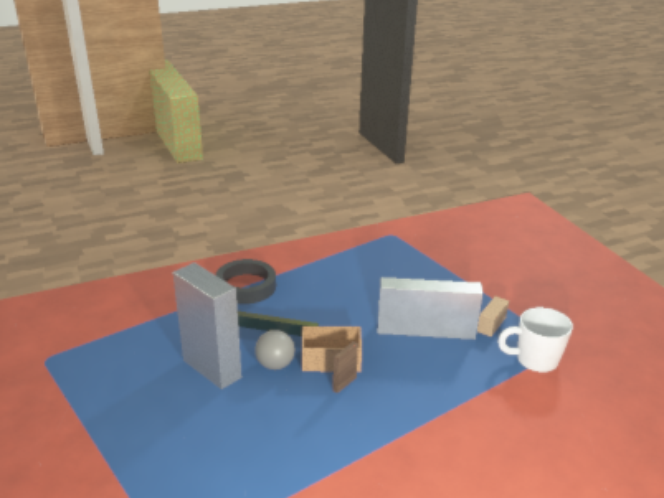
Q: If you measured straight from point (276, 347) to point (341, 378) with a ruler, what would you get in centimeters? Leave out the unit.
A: 10.1
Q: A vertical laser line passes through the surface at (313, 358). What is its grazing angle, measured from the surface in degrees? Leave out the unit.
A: 0
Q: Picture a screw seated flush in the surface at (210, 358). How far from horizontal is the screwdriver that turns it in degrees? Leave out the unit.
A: 0
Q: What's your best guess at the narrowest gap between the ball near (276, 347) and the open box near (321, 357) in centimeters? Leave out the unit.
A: 1.1
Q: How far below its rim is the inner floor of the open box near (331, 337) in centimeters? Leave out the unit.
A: 4.0
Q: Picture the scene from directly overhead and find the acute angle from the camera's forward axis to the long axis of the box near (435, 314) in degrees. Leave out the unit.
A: 86
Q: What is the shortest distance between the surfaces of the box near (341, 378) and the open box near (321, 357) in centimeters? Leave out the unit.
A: 1.0
